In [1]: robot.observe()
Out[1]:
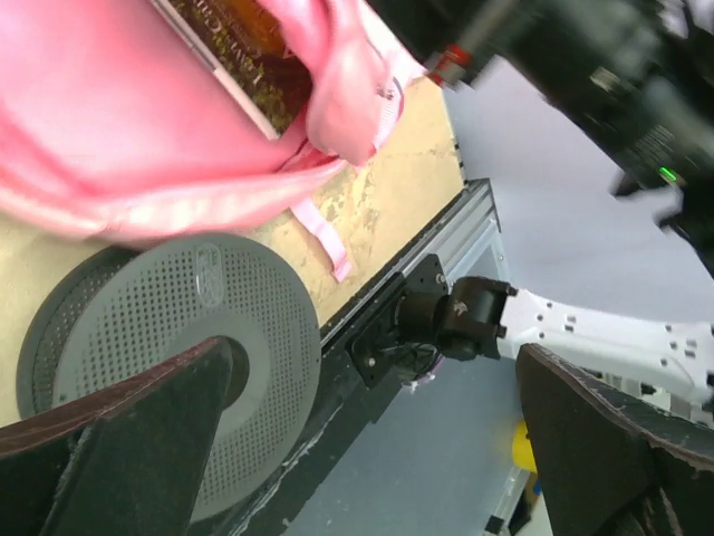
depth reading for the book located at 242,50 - 34.4 cm
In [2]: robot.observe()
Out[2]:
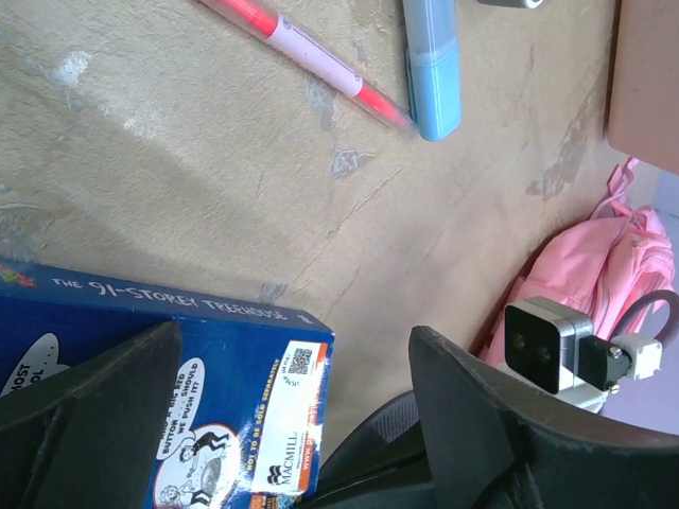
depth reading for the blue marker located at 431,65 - 19.7 cm
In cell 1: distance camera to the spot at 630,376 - 42.5 cm
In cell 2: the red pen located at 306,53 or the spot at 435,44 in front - the red pen located at 306,53
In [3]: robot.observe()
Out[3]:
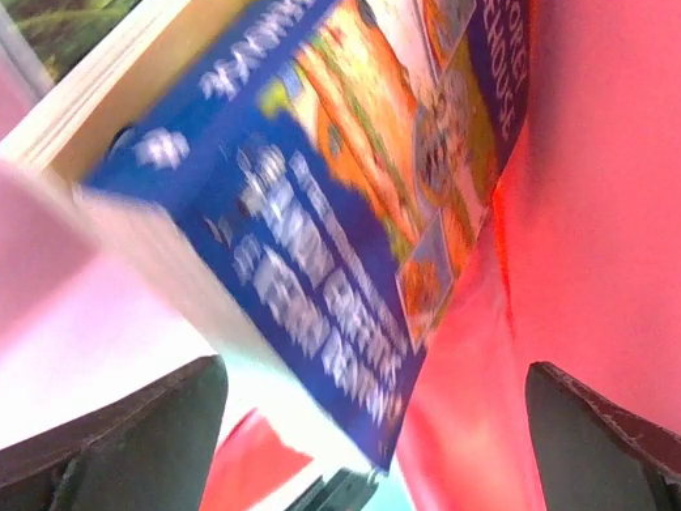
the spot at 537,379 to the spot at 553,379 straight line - 1.1 cm
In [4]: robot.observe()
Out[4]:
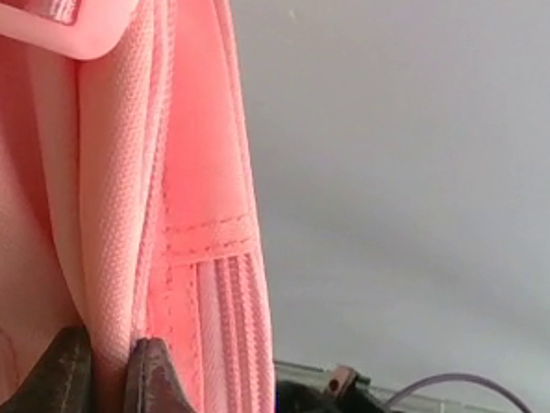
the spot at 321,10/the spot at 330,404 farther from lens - the spot at 321,10
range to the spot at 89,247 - 12.7 cm
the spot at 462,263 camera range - 86.8 cm
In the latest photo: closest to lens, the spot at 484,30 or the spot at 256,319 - the spot at 256,319
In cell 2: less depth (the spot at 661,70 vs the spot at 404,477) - the spot at 404,477
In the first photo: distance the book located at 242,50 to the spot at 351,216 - 23.1 cm
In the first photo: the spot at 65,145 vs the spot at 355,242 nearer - the spot at 65,145
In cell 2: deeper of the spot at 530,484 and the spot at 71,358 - the spot at 71,358
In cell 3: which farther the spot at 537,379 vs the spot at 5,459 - the spot at 537,379
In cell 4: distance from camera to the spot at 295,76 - 75.2 cm
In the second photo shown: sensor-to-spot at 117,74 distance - 12.3 cm
